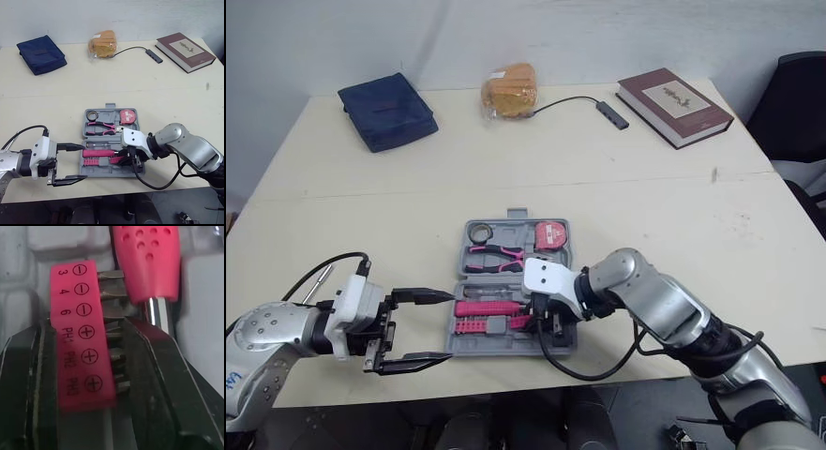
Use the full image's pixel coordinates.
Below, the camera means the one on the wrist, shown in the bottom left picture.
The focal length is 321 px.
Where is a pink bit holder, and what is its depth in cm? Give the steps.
Pixel: (78, 295)
Endpoints: (73, 262), (88, 409)
Size in the image = √((88 − 73)² + (409 − 262)²) = 148 px
Physical size ≈ 4.8 cm
Distance = focal length × physical size ÷ size in the image = 321 × 4.8 ÷ 148 = 10.4 cm
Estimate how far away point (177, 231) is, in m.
0.107
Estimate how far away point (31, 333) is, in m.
0.090
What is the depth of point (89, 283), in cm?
10.4
